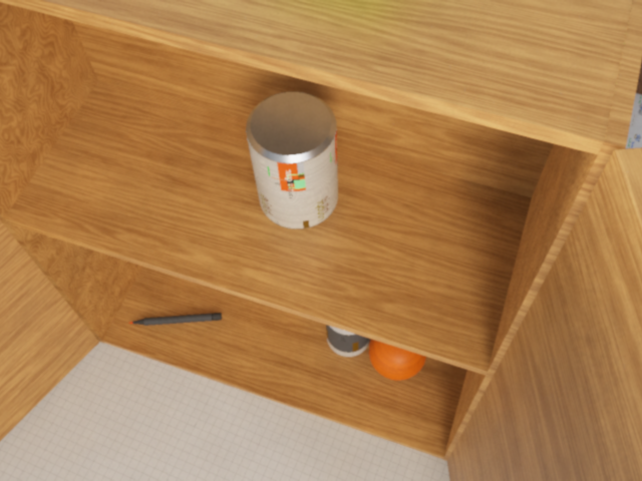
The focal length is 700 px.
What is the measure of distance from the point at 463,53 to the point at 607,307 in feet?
0.460

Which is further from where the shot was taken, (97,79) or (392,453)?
(392,453)

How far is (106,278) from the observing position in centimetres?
89.1

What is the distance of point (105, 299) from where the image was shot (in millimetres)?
904

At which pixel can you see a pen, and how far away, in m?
(179, 319), 0.928 m

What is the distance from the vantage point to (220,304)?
3.111 ft

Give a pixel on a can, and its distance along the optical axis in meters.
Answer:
(294, 158), 0.555 meters

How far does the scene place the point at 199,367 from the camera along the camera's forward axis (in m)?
0.905

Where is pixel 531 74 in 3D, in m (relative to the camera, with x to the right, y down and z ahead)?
(0.100, -0.079, 0.333)

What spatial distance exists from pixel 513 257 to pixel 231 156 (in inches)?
11.23

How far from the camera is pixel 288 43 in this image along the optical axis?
0.348 metres

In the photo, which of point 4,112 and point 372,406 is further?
point 372,406

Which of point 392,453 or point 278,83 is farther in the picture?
point 392,453

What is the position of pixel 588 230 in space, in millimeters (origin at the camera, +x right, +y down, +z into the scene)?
(134, -5, 348)

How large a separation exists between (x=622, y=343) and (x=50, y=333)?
2.262 ft

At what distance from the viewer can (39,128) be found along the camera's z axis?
2.222ft

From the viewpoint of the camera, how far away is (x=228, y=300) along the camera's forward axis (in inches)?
37.43

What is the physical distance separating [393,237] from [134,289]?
0.459m

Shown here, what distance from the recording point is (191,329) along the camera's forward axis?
931mm
